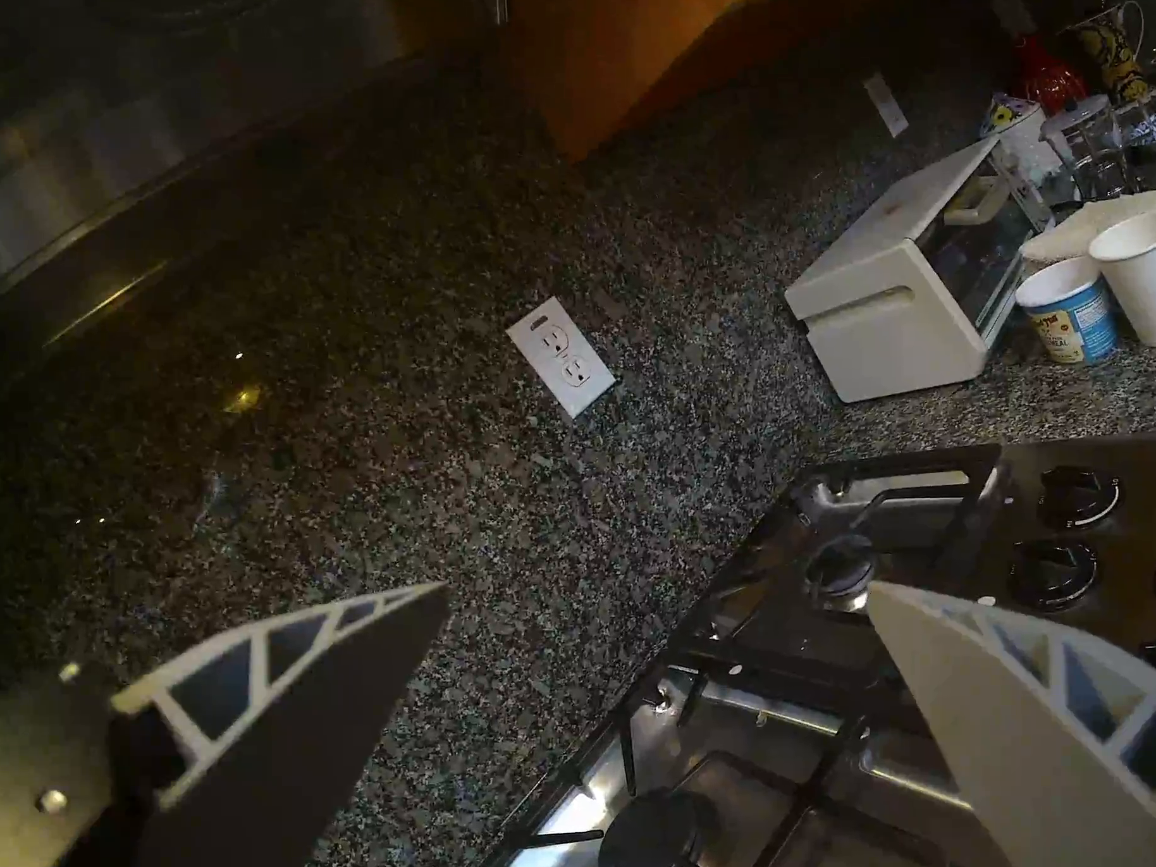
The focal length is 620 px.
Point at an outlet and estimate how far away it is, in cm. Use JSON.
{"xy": [551, 342], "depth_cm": 63.5}
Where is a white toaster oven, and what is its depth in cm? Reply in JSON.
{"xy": [905, 303], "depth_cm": 69.4}
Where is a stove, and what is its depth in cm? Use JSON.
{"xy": [759, 865], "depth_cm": 34.7}
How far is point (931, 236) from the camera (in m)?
0.67
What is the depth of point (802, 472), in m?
0.72
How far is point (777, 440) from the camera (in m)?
0.79
